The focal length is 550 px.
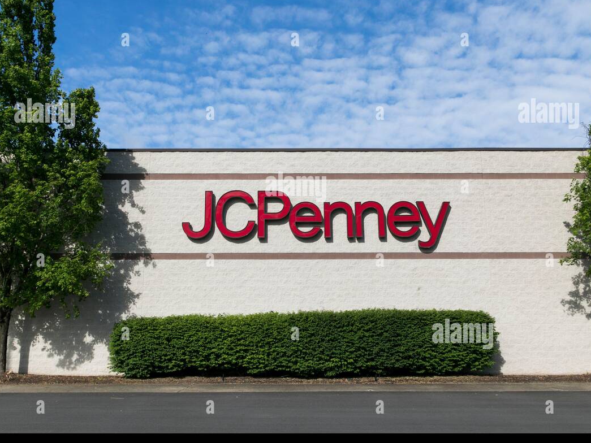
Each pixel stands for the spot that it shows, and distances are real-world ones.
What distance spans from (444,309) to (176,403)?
9439mm

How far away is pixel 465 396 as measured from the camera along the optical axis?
1389 cm

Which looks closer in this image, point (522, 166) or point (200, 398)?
point (200, 398)

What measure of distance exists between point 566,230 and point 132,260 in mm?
14837

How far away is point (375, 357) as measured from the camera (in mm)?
16873

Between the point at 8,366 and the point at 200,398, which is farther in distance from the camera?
the point at 8,366

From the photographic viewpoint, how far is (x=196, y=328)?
17.1 metres

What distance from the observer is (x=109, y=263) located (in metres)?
18.0

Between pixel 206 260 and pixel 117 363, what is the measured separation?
423 centimetres

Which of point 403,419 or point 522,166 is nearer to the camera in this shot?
point 403,419

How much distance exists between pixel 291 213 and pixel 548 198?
8908mm

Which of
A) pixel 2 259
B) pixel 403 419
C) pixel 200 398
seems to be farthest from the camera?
pixel 2 259

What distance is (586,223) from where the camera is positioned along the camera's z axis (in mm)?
17341

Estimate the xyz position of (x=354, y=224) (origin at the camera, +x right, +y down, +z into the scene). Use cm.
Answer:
(203, 9, 1866)

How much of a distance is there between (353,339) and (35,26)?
46.8 feet

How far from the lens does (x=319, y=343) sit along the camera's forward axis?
16.9 m

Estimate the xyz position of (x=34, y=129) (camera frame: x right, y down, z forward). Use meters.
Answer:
(-8.04, -2.83, 16.81)

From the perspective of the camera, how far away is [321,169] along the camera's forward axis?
62.7 feet

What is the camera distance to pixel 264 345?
1695 centimetres

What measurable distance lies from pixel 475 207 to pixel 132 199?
11.8 m

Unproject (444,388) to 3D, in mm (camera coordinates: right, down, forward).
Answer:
(4123, 4629, 15230)

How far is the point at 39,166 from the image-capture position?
1701 cm

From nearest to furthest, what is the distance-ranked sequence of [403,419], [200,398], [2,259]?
[403,419]
[200,398]
[2,259]
